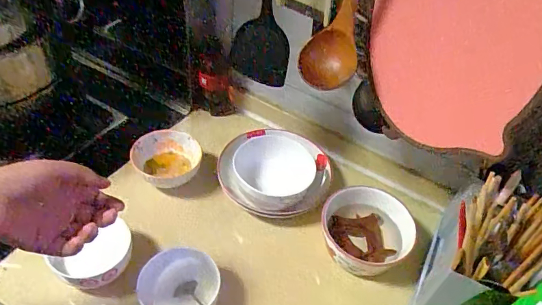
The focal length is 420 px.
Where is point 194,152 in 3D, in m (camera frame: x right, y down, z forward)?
(-0.135, 0.001, 0.750)

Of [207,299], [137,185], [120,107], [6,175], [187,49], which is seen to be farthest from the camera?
[120,107]

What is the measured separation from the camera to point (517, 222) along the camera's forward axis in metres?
0.436

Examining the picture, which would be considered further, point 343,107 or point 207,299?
point 343,107

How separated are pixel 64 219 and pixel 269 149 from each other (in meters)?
0.354

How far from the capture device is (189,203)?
70.6cm

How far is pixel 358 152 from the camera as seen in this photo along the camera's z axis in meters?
0.760

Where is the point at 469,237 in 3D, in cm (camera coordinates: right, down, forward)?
(22.4, 9.6, 45.2)

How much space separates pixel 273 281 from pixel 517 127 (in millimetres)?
398

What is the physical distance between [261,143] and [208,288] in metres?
0.257

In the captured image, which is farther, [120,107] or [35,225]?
[120,107]

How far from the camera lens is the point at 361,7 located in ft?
1.832

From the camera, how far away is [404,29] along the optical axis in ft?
1.797

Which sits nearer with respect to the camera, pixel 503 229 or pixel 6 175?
pixel 6 175

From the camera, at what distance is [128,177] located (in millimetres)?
686

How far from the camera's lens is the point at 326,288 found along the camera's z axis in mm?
624

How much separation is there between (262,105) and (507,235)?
51.4cm

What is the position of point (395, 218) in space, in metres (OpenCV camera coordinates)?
(0.205, 0.109, 0.665)

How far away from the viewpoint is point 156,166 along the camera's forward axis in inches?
29.06

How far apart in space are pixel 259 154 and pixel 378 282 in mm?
284

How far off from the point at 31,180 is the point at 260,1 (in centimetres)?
37.8

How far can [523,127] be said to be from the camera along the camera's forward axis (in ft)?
1.446

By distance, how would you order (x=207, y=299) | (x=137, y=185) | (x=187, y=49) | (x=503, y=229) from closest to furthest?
(x=503, y=229), (x=207, y=299), (x=137, y=185), (x=187, y=49)
